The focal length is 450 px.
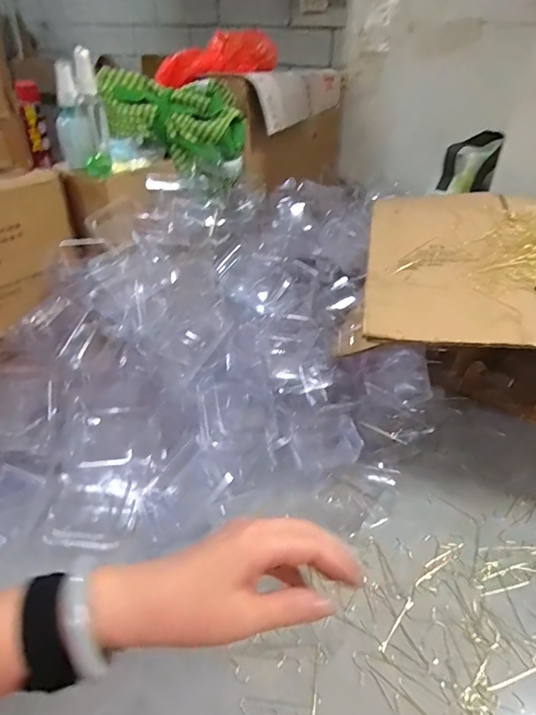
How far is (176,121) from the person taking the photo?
65.6cm

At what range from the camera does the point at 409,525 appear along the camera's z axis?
0.480 metres

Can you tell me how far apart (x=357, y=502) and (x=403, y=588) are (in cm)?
9.5

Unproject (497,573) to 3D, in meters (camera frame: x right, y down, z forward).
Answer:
(0.228, 0.215, 0.442)

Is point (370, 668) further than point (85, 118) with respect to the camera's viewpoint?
No

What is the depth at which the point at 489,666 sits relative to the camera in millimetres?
374

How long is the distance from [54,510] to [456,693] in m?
0.409

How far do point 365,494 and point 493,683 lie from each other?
0.192 meters

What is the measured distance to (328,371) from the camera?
1.779 ft

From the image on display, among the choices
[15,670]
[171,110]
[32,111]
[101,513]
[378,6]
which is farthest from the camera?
[32,111]

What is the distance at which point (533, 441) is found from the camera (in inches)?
23.46

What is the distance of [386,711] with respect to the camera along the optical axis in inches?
13.67

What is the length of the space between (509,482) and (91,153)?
69.3 centimetres

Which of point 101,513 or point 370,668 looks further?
point 101,513

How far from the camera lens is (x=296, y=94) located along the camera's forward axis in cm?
83.1

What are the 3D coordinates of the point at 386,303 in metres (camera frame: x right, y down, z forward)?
(0.129, -0.058, 0.486)

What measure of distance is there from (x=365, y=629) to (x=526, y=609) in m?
0.156

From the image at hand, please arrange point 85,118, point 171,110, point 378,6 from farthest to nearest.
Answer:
1. point 378,6
2. point 171,110
3. point 85,118

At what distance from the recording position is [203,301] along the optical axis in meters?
0.528

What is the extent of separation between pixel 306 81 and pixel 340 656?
0.927 metres

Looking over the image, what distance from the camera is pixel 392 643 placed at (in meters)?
0.386

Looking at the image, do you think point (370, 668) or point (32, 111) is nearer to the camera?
point (370, 668)

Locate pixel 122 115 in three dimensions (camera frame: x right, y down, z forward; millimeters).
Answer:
(-214, -357, 657)
